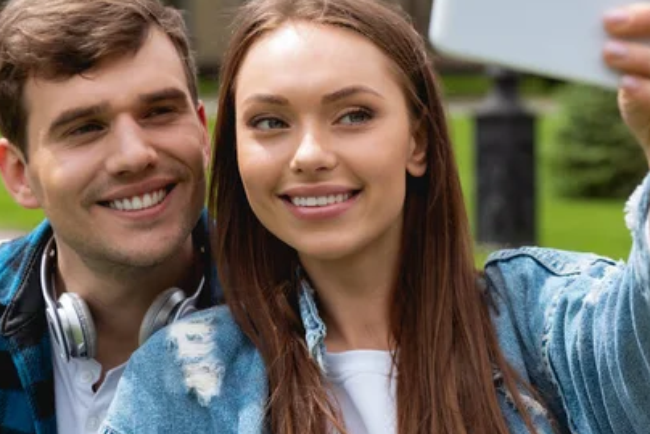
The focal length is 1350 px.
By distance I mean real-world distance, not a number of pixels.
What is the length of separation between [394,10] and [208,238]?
697mm

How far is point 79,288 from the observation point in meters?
2.58

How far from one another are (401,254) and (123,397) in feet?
1.61

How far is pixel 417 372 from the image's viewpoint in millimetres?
2032

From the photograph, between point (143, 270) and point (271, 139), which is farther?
point (143, 270)

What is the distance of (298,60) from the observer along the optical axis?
201 centimetres

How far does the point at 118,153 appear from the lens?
240 centimetres

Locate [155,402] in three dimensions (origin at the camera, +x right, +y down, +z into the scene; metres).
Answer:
(-0.25, 0.27, 2.02)

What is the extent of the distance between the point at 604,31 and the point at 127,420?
3.15 feet

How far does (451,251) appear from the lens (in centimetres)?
213

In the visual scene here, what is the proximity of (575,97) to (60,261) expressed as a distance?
10.9 metres

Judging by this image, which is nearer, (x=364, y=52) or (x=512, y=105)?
(x=364, y=52)

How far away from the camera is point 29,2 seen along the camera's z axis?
2.55 metres

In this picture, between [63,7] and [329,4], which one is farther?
[63,7]

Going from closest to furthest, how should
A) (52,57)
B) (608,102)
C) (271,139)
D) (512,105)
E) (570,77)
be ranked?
(570,77) < (271,139) < (52,57) < (512,105) < (608,102)

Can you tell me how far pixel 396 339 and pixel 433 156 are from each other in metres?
0.30

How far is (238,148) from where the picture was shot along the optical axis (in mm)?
2065

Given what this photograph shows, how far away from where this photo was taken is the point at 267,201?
2031 millimetres

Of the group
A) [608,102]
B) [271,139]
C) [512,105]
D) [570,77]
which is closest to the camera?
[570,77]

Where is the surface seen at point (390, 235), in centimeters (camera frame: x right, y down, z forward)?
(10, 3, 215)

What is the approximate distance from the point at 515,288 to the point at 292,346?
0.35m

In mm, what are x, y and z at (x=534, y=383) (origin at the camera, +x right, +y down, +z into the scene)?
(312, 248, 2014)

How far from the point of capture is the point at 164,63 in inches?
98.1
